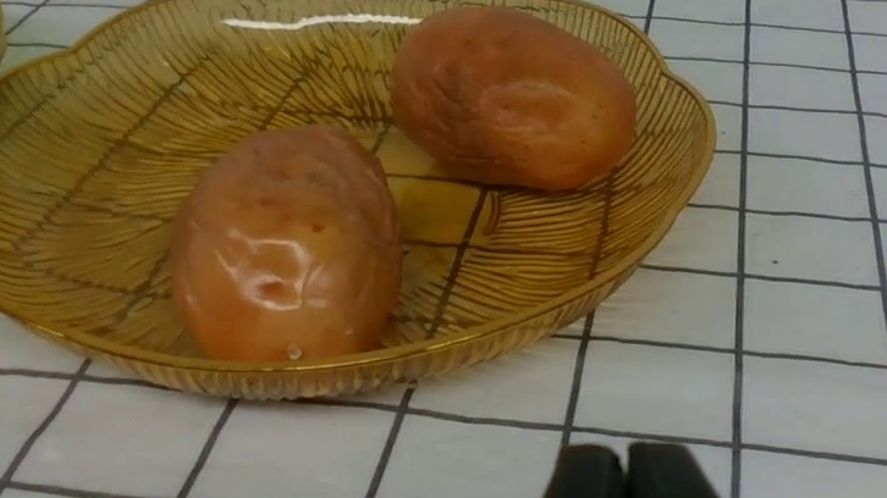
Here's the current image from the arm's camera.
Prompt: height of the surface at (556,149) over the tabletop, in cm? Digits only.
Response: 3.3

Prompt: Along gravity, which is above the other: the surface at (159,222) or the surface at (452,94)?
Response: surface at (452,94)

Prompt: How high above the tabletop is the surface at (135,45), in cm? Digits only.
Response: 2.9

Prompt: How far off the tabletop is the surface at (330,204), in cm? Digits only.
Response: 6.2

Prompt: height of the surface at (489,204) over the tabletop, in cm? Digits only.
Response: 0.0

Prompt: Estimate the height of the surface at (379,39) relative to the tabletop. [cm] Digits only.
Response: 2.3

